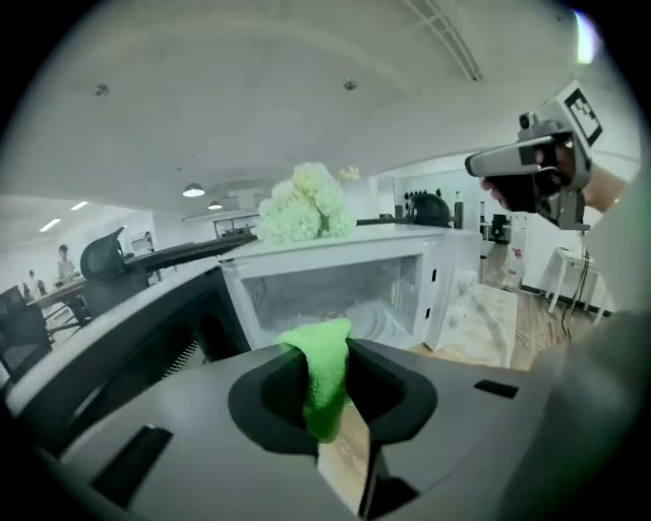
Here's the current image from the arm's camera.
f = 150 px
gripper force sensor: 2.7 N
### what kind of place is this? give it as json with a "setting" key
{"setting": "indoor office or lab space"}

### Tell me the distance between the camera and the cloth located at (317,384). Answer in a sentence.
I'd estimate 9.8 centimeters.

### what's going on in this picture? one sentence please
a gripper holds a fuzzy green cloth in front of a white box-like cabinet with a clear front and pale flowers on top, while a hand holds another handheld gripper device off to the right in an office-like room.

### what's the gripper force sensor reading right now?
2.7 N

